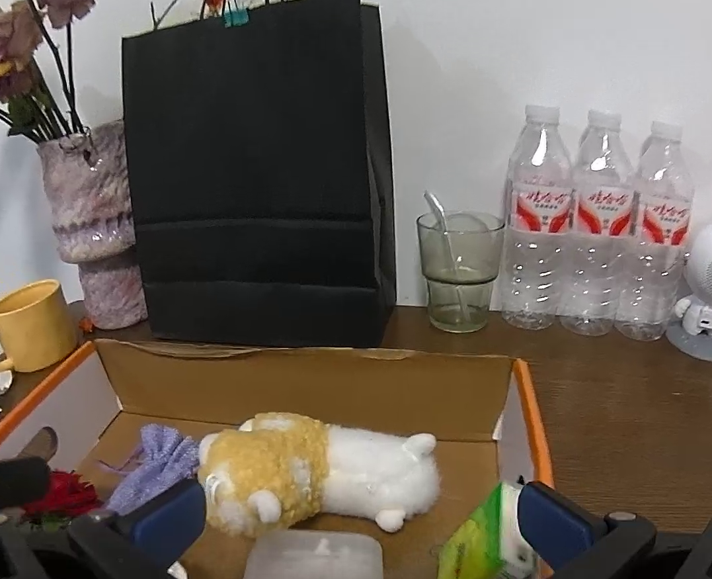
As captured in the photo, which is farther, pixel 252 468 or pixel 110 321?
pixel 110 321

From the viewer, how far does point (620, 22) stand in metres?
0.390

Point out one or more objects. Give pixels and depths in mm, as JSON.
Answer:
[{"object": "wooden table", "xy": [693, 474], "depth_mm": 276}]

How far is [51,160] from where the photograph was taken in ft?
1.494

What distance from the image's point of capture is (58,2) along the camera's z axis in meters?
0.334

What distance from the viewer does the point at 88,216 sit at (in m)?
0.480

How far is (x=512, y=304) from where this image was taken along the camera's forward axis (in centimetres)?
49.1

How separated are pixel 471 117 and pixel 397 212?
0.427 ft

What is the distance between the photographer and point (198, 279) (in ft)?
1.580

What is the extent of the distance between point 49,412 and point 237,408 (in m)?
0.146

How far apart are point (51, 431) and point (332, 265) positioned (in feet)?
0.899

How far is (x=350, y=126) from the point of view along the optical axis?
0.388m

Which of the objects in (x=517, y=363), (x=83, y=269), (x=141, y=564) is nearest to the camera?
(x=141, y=564)

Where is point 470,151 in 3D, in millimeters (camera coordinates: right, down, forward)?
(117, -145, 489)

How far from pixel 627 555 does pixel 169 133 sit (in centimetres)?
47.6

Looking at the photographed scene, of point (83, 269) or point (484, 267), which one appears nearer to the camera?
point (484, 267)

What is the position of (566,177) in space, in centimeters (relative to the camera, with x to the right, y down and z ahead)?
(19.5, -11.1, 42.7)

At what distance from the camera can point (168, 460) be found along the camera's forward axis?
0.938 feet
